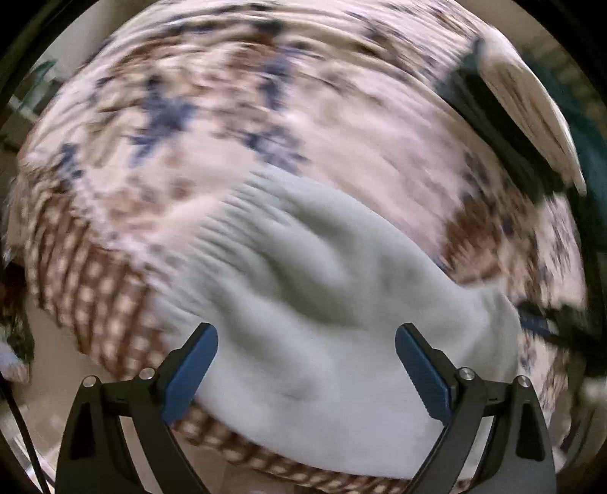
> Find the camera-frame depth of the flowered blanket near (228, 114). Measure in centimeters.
20.6 cm
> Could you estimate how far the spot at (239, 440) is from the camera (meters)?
0.180 m
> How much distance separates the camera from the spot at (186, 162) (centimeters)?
19.6 cm
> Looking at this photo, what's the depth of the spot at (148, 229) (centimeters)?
18.5 cm
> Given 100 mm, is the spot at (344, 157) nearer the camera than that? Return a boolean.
false
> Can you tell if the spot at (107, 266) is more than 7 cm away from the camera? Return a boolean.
true
